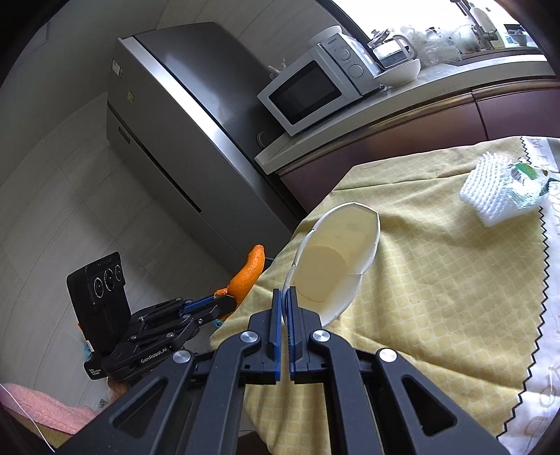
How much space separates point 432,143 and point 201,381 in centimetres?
62.1

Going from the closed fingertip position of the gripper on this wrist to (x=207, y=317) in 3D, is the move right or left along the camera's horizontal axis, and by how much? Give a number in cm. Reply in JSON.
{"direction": "left", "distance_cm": 6.9}

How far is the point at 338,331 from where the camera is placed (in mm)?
176

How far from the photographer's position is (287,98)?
71.7cm

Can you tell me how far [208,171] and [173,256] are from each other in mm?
875

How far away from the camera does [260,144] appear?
81.5 centimetres

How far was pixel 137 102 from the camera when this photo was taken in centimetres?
66.0

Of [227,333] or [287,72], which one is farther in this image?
[287,72]

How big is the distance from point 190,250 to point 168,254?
17.6 cm

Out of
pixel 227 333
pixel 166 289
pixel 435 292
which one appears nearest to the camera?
pixel 435 292

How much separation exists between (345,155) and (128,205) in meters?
1.435

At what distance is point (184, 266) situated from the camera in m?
1.476

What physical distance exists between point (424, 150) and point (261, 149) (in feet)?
2.005

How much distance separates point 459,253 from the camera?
0.478 ft

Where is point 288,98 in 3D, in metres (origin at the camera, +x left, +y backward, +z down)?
(-0.028, -0.717, -0.573)

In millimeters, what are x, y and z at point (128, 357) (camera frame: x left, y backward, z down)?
(121, -120, 90)

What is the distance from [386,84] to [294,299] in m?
0.712

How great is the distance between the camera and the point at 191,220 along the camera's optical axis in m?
1.284

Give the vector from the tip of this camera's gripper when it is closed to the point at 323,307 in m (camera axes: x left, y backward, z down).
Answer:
(-0.028, -0.015, 0.008)

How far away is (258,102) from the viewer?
2.768 ft

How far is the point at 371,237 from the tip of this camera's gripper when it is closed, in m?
0.077

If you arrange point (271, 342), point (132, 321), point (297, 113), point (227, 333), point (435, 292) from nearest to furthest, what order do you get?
1. point (271, 342)
2. point (435, 292)
3. point (132, 321)
4. point (227, 333)
5. point (297, 113)

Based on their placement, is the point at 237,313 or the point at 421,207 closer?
the point at 421,207

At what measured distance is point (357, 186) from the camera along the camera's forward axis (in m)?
0.355

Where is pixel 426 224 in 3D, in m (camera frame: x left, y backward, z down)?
(-0.153, -0.191, -0.019)

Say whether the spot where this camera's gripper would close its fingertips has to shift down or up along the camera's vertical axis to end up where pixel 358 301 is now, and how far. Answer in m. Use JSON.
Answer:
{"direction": "down", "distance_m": 0.021}

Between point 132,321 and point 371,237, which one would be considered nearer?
point 371,237
